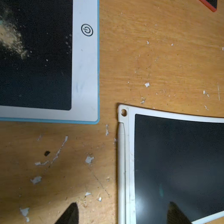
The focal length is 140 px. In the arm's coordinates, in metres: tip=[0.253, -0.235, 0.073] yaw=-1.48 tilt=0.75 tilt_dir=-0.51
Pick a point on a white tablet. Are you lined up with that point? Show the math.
White tablet: pixel (184, 167)
Spot straight below the gripper: (91, 186)
Gap right in the image ≈ 0.136 m
Gap up in the image ≈ 0.011 m
Image right, in the arm's axes = (cos(yaw), sin(yaw)) = (cos(-1.48), sin(-1.48)) = (0.091, -0.996)
Image up, in the arm's axes = (-sin(yaw), cos(yaw)) = (0.996, 0.091)
Move = gap right * image right + gap up * image up = 0.136 * (0.091, -0.996) + 0.011 * (0.996, 0.091) = (0.023, -0.134) m
New position = tip + move = (0.253, -0.235) + (0.023, -0.134) = (0.276, -0.369) m
Length of the move = sqrt(0.023^2 + (-0.134)^2) = 0.136 m
Lined up (within 0.02 m)? 0.136 >= 0.02, so no
